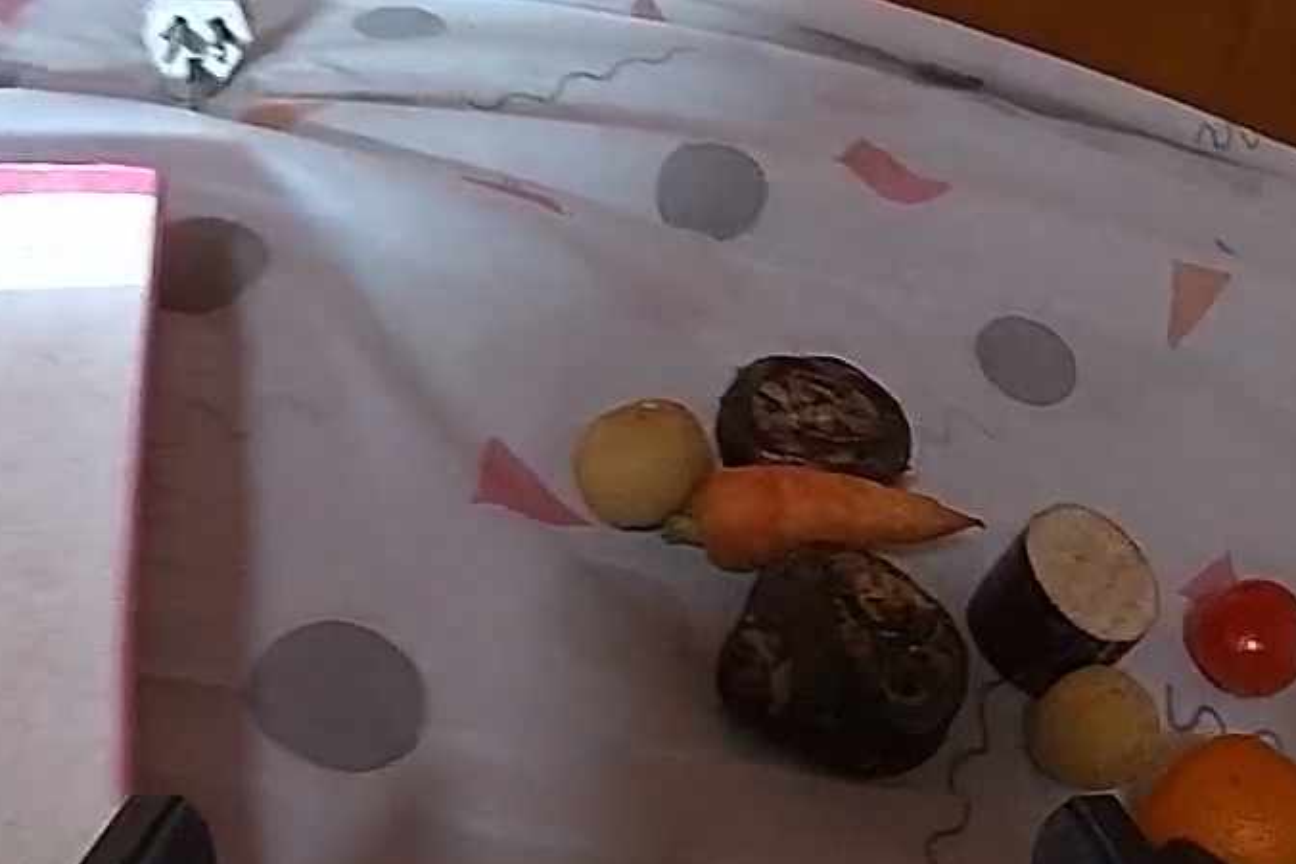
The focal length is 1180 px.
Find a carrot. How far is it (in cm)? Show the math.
Location: (752, 510)
Opposite edges: (663, 529), (920, 492)
Span in pixels = sqrt((920 - 663)^2 + (529 - 492)^2) = 260 px
True span ≈ 5.3 cm
Depth = focal length * true span / span in pixels = 1180 * 5.3 / 260 = 24.1 cm
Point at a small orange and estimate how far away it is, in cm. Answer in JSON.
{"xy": [1231, 795], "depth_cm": 18.5}
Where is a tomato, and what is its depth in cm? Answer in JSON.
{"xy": [1254, 640], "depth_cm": 24.3}
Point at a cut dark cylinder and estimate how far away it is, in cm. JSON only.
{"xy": [1072, 596], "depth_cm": 22.6}
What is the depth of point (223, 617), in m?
0.196
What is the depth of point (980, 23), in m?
0.441
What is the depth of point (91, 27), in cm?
33.2
